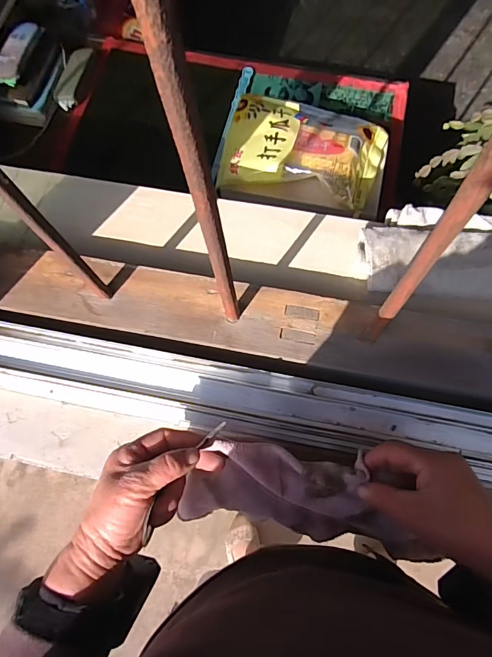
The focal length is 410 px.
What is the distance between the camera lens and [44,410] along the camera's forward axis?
0.492 m

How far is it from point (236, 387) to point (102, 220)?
0.300m

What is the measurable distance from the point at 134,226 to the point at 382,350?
1.176 feet

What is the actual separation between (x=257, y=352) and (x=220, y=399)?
0.069 metres

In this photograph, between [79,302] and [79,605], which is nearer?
[79,605]

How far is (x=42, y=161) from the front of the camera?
919 millimetres

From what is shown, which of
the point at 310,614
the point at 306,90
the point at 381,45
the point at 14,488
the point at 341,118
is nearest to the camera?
the point at 310,614

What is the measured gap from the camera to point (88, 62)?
3.394 feet

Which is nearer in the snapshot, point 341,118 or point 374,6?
point 341,118

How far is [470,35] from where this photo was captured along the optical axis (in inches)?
72.71

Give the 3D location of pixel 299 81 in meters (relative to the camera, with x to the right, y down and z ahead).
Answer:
(0.131, -0.591, 1.016)

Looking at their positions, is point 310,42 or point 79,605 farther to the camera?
point 310,42

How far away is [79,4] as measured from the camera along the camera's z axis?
1144 millimetres

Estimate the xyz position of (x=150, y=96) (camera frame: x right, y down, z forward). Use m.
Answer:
(-0.245, -0.596, 1.113)

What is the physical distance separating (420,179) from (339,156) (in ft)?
0.601

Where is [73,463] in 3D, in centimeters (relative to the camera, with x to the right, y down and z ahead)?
(-19.6, 15.4, 47.7)

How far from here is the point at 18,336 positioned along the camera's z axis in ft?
1.631

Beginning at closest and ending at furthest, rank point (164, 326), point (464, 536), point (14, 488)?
point (464, 536) → point (164, 326) → point (14, 488)

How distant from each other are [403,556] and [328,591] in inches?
7.33

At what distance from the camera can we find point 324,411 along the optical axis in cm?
45.0

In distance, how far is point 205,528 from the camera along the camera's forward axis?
120.3 cm

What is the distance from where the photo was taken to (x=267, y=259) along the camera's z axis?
1.746 ft

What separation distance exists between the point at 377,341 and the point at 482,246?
0.181 metres
